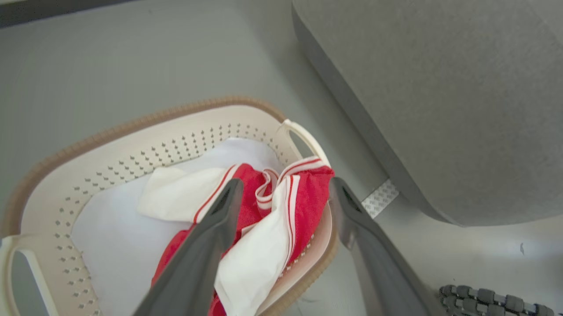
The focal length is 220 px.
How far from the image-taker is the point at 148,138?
25.2cm

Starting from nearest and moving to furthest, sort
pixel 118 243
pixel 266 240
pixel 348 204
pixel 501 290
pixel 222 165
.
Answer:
pixel 348 204, pixel 266 240, pixel 118 243, pixel 222 165, pixel 501 290

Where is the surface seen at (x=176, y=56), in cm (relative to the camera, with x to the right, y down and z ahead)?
(-22.2, -23.4, 44.3)

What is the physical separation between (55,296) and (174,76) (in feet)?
1.29

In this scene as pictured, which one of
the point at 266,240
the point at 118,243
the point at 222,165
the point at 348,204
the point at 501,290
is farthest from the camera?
the point at 501,290

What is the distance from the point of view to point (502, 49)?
0.22 m

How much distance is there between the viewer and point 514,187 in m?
0.26

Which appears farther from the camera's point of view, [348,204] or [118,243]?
[118,243]

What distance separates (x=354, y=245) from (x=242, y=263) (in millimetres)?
158

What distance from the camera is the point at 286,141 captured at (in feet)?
0.97

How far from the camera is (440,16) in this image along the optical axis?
245 millimetres

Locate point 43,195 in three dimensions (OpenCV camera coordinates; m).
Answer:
(-0.232, 0.027, 0.196)

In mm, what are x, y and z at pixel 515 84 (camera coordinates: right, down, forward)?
(256, -91, 220)

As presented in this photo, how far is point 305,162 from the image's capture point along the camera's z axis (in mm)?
244

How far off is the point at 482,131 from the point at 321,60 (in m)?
0.29

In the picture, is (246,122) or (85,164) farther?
(246,122)

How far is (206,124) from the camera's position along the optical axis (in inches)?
11.36

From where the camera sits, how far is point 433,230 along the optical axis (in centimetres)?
48.6

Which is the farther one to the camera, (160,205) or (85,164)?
(160,205)

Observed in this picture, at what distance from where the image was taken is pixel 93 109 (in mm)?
363

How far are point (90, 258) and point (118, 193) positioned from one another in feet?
0.27

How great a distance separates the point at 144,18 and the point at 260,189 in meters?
0.49

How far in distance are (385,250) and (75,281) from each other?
0.975 feet
